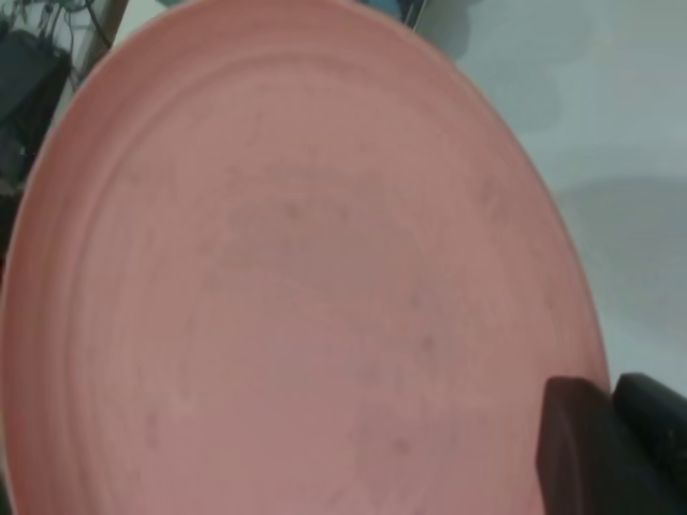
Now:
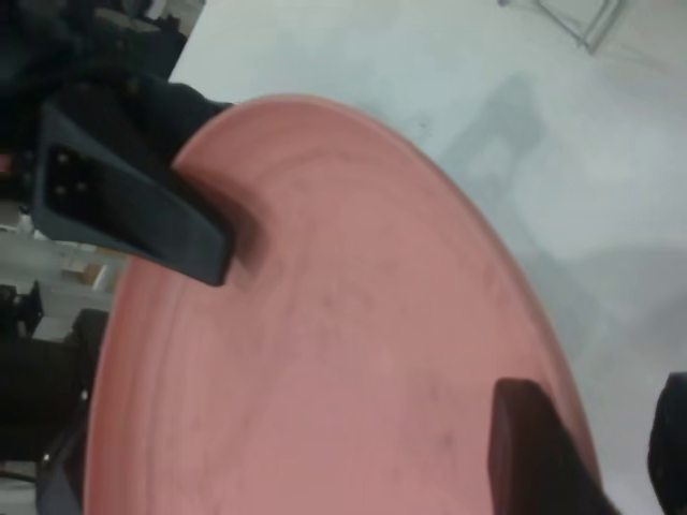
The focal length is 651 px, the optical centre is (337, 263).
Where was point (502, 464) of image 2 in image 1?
on the gripper
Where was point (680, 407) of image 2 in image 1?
on the gripper
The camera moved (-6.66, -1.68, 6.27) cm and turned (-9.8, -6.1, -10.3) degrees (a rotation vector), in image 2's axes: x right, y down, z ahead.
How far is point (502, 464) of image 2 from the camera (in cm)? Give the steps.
Same point in image 1: it moves with the camera, so can't triangulate
Depth by eye ≈ 11.5 cm
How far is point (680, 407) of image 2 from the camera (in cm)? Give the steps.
Same point in image 1: it moves with the camera, so can't triangulate
Depth by eye ≈ 11.9 cm
